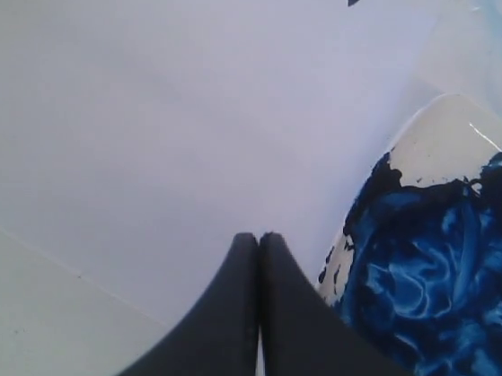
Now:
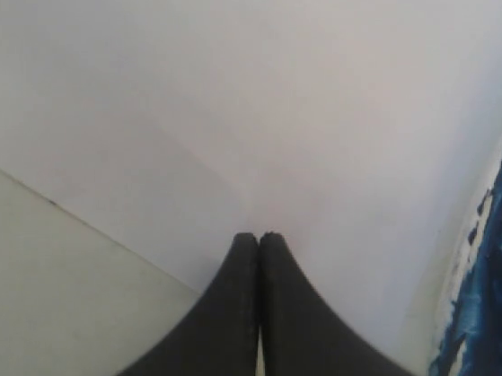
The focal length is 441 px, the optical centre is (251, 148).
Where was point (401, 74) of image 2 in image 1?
[287, 178]
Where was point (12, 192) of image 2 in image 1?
[56, 272]
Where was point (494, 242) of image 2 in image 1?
[359, 280]
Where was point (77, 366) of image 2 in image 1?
[91, 363]
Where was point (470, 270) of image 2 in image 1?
[339, 299]
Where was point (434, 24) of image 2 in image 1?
[309, 143]
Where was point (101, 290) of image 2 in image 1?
[103, 321]
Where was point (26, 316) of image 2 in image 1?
[65, 336]
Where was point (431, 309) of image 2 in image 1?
hidden
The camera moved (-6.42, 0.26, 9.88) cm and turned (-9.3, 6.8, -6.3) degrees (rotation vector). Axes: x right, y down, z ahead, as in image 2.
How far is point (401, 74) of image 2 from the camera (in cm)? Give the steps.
In image 1: (287, 178)
Lens distortion: small
With the camera's turn undone = (287, 178) rotated by (9.3, -6.8, 6.3) degrees = (235, 107)
Parallax in x = 235 - 401 = -166 px
Pixels from centre = 235 - 251 = -16 px
Depth = (focal length * move right - pixels from centre * move ahead) / parallax = (441 * (-6.42) - (-16) * 9.88) / (-166) = (-2831.22 - (-158.08)) / (-166) = -2673.14 / (-166) = 16.1 cm
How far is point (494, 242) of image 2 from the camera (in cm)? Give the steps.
In image 1: (359, 280)
Lens distortion: small
With the camera's turn undone = (359, 280) rotated by (9.3, -6.8, 6.3) degrees = (292, 211)
Parallax in x = 292 - 494 = -202 px
Pixels from centre = 292 - 251 = 41 px
Depth = (focal length * move right - pixels from centre * move ahead) / parallax = (441 * (-6.42) - 41 * 9.88) / (-202) = (-2831.22 - 405.08) / (-202) = -3236.3 / (-202) = 16.0 cm
